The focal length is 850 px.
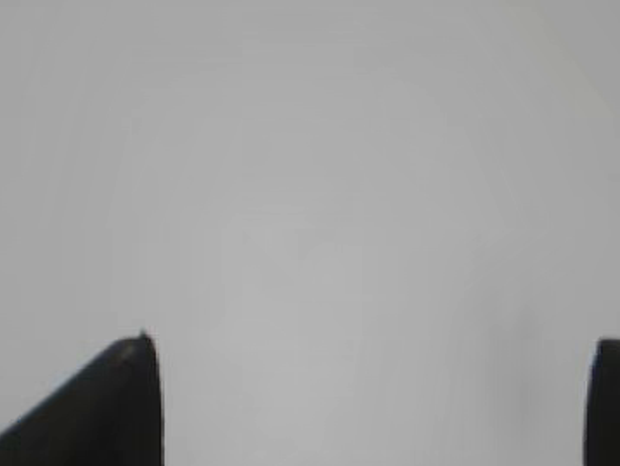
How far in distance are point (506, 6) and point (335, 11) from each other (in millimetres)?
80

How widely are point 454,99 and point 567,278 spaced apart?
0.305 ft

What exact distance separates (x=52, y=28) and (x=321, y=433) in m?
0.23

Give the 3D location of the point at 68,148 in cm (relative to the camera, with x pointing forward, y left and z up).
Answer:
(37.5, 10.5, 3.7)

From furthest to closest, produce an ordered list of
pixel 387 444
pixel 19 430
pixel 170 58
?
pixel 170 58 > pixel 387 444 > pixel 19 430

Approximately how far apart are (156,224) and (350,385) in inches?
4.15

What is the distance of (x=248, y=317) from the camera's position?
0.34m

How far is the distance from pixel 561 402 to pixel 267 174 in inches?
5.90

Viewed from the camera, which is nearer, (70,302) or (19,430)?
(19,430)

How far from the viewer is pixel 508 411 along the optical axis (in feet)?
1.04

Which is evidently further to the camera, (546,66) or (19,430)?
(546,66)

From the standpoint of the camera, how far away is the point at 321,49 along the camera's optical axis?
38.6 centimetres

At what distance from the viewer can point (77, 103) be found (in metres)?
0.38

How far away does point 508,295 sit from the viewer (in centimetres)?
33.4

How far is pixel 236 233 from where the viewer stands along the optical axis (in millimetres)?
354

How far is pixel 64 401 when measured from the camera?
101 millimetres

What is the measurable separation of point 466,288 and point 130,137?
159 mm

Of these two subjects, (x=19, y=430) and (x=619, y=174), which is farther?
(x=619, y=174)

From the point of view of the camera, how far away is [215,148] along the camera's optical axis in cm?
37.0

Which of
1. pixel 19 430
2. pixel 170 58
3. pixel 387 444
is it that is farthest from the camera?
pixel 170 58

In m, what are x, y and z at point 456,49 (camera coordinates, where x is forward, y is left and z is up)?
(0.380, -0.067, 0.084)

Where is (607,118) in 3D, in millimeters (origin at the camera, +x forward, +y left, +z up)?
(360, -129, 49)

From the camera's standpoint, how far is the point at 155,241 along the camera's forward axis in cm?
35.6
